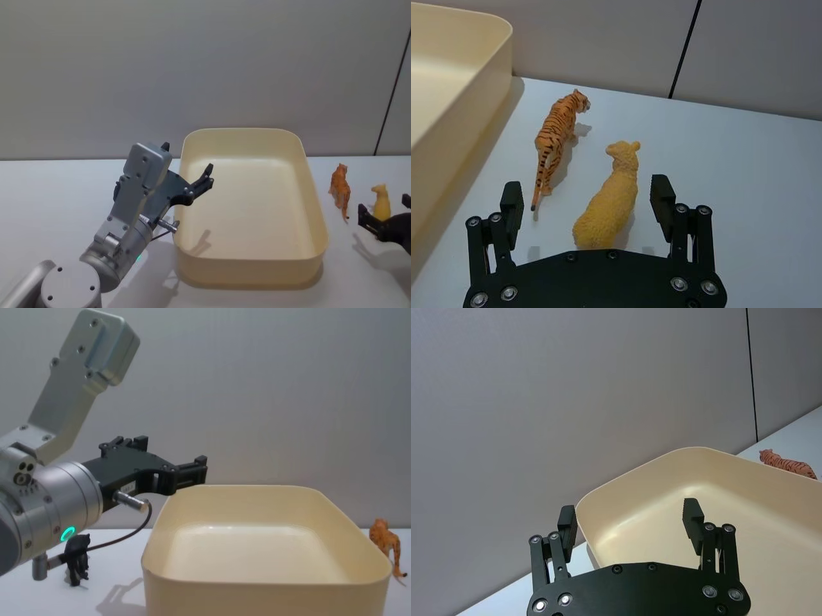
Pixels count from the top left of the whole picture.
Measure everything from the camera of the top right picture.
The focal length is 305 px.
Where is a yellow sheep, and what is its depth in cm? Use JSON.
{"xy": [612, 193], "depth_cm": 20.4}
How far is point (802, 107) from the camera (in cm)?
40.4
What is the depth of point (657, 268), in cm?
10.9
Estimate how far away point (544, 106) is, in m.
0.36
